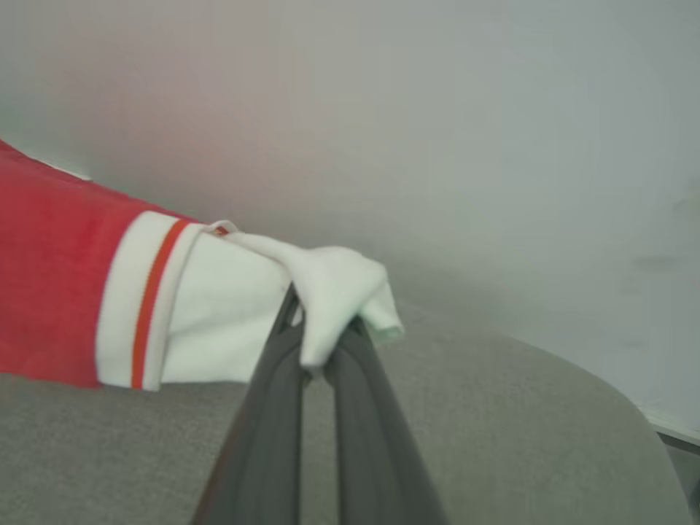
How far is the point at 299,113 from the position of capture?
340 mm

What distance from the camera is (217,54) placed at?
12.04 inches

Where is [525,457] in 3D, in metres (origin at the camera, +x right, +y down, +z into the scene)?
(0.118, 0.132, 0.249)

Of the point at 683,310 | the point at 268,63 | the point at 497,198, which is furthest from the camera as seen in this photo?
the point at 683,310

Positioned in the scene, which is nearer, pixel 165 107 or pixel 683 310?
pixel 165 107

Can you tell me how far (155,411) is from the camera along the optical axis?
18.3 centimetres

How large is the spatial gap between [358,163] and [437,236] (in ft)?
0.433

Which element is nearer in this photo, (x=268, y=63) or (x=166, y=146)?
(x=268, y=63)

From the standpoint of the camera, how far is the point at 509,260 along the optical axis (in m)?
0.444

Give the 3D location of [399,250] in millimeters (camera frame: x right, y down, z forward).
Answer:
(62, -15, 457)

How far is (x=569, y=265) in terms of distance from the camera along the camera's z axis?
436mm

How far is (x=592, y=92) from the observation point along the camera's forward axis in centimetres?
29.8

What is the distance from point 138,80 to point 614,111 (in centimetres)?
43.5

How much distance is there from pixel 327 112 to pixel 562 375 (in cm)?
31.5

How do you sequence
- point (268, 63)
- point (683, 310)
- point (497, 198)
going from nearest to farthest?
1. point (268, 63)
2. point (497, 198)
3. point (683, 310)

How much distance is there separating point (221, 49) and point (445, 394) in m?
0.340

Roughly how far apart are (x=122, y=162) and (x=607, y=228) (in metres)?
0.560

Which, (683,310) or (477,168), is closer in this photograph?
(477,168)

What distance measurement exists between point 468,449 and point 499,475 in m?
0.024

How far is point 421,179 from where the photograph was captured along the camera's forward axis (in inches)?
14.85

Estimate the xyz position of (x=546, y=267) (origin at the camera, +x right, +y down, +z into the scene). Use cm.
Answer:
(23.3, 0.5, 44.5)

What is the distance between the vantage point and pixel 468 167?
0.361 metres

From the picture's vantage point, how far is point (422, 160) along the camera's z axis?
361mm
